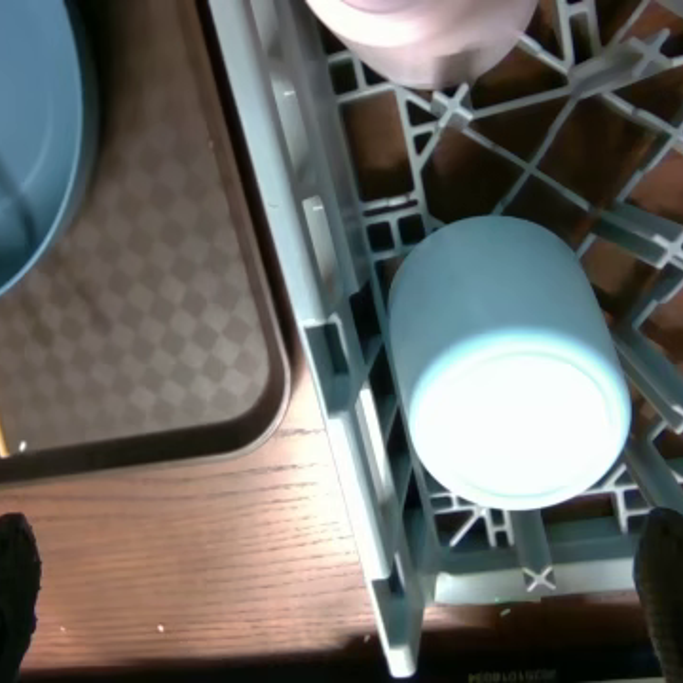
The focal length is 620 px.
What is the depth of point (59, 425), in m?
0.338
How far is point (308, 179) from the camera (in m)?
0.216
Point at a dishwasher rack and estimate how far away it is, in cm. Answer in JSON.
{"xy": [414, 566], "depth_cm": 26.2}
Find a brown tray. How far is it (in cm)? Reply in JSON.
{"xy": [135, 350], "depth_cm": 31.6}
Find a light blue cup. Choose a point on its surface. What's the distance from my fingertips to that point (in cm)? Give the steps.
Where the fingertips would meet: pixel (321, 564), depth: about 9.5 cm
Light blue cup: pixel (503, 350), depth: about 17.5 cm
Ahead = object depth - fingertip depth = 17.5 - 9.5 = 8.0 cm
Right of the fingertips: about 5.2 cm
Down from the fingertips: about -3.2 cm
Distance = sqrt(ahead^2 + right^2 + down^2) = sqrt(8.0^2 + 5.2^2 + (-3.2)^2) = 10.1 cm
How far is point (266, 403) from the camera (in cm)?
31.1
